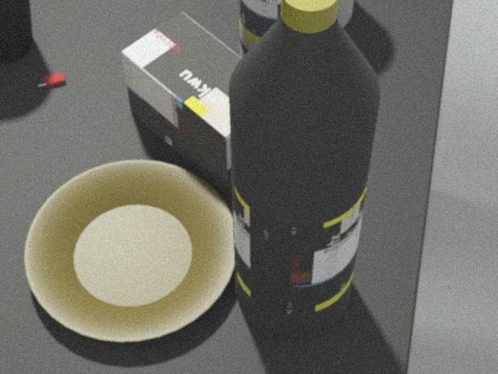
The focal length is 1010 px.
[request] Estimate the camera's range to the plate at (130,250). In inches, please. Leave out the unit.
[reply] 31.1
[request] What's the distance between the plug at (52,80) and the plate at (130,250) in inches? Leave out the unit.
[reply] 7.6
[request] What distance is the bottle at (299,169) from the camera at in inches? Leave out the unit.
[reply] 22.6
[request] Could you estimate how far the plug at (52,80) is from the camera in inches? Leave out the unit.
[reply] 35.0
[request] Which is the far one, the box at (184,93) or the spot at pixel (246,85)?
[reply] box at (184,93)
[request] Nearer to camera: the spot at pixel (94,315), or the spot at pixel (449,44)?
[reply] spot at pixel (94,315)
